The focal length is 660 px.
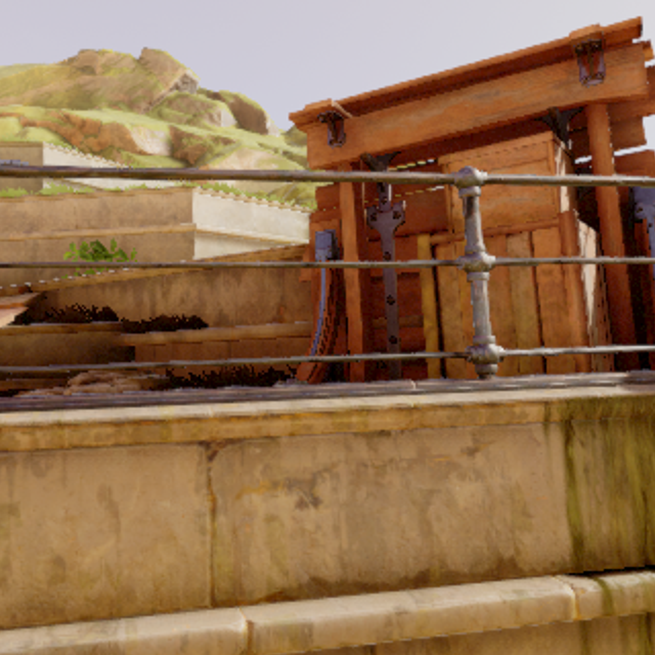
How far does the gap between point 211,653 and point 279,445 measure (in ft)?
2.25

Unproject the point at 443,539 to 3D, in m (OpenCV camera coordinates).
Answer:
(0.39, 0.75, 2.58)

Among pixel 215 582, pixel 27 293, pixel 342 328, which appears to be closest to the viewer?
pixel 215 582

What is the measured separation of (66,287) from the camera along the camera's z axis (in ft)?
22.1

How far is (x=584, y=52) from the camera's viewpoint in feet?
13.8

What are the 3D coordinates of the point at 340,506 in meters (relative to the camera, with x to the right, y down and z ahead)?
(0.02, 0.63, 2.45)

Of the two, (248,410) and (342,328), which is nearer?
(248,410)

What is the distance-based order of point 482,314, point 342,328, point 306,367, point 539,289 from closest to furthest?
point 482,314
point 539,289
point 306,367
point 342,328

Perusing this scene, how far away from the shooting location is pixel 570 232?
368 cm

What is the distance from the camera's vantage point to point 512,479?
2.69 m

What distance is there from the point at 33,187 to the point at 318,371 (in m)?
7.91

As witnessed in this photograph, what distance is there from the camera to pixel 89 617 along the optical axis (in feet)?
6.96

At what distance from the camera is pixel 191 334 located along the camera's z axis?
5.91 meters

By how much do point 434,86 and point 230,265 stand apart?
9.43ft

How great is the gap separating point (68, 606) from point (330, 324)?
326cm

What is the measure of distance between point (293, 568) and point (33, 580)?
0.88m

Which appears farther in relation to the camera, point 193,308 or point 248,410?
point 193,308

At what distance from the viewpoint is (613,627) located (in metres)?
2.80

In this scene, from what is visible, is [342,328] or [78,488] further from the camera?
[342,328]

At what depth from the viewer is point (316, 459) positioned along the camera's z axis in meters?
2.43

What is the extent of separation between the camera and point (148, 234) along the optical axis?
27.5 ft

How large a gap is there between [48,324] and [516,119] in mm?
4574

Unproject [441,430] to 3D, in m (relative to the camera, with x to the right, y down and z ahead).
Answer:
(0.39, 0.37, 2.60)
